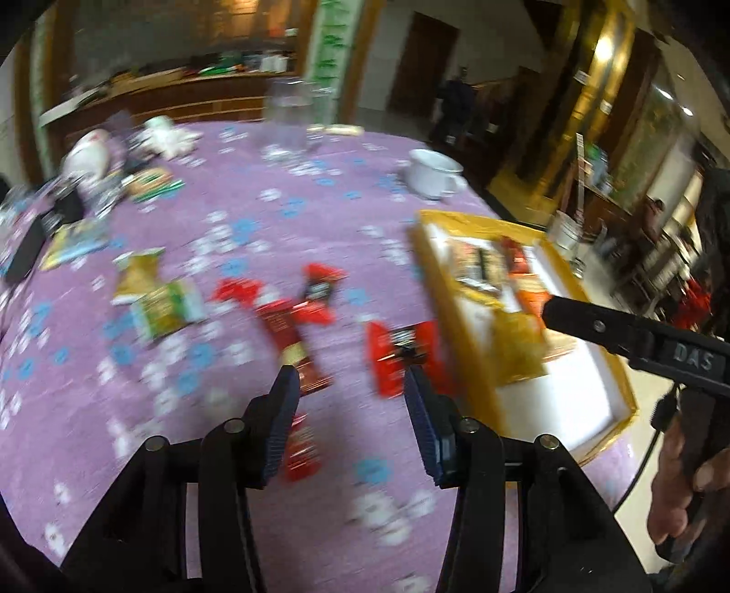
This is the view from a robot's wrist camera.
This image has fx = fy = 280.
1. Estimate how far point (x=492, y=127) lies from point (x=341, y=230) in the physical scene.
My estimate is 355.8 centimetres.
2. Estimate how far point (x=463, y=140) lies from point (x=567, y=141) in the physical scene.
My estimate is 174.1 centimetres.
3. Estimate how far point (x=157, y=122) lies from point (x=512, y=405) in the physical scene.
My estimate is 75.1 centimetres.
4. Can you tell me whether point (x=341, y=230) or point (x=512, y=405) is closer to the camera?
Looks like point (x=512, y=405).
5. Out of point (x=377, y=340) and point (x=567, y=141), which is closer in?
Should be point (x=377, y=340).
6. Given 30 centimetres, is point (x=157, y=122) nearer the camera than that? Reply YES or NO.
NO.
